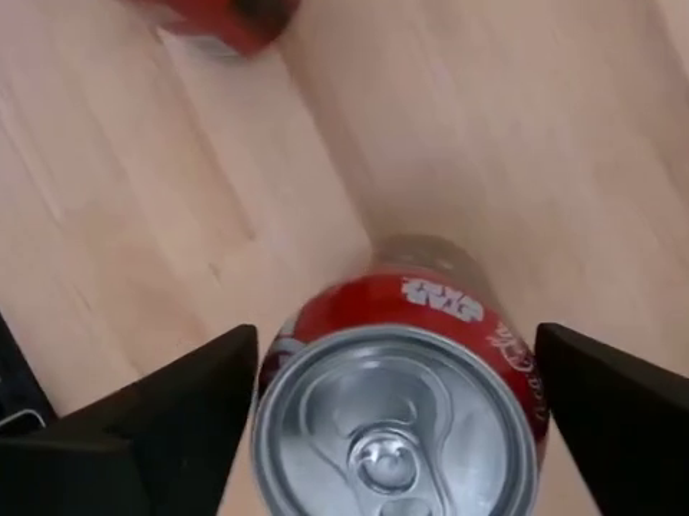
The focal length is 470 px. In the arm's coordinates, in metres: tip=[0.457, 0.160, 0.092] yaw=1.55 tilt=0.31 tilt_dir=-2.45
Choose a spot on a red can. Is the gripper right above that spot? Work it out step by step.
Red can: at (396, 387)
Going straight down, the gripper lands at: (402, 340)
Gap right in the image ≈ 0.002 m
Gap up in the image ≈ -0.001 m
Image right, in the arm's axes = (cos(yaw), sin(yaw)) = (cos(1.55), sin(1.55)) = (0.021, 1.000)
Image up, in the arm's axes = (-sin(yaw), cos(yaw)) = (-1.000, 0.021)
Move = gap right × image right + gap up × image up = 0.002 × (0.021, 1.000) + (-0.001) × (-1.000, 0.021) = (0.001, 0.002) m
New position = tip + move = (0.457, 0.160) + (0.001, 0.002) = (0.458, 0.162) m
Distance to move = √(0.001² + 0.002²) = 0.002 m
Lined up (within 0.02 m)? 0.002 < 0.02, so yes
